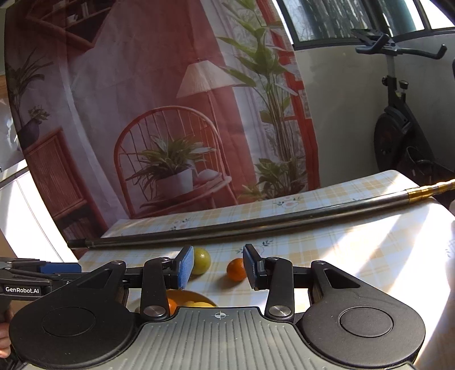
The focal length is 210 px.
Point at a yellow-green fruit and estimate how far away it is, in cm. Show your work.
Pixel: (202, 260)
Edge pixels: (200, 274), (203, 248)
Size in pixels = √((203 - 200)² + (274 - 248)²) = 26 px
True size ≈ 4.5 cm
Distance = focal length · true size / size in pixels = 210 · 4.5 / 26 = 36.3 cm
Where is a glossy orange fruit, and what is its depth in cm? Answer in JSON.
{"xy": [236, 270], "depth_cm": 30.5}
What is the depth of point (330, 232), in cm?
33.9
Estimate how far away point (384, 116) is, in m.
0.846
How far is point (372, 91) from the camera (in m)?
0.991
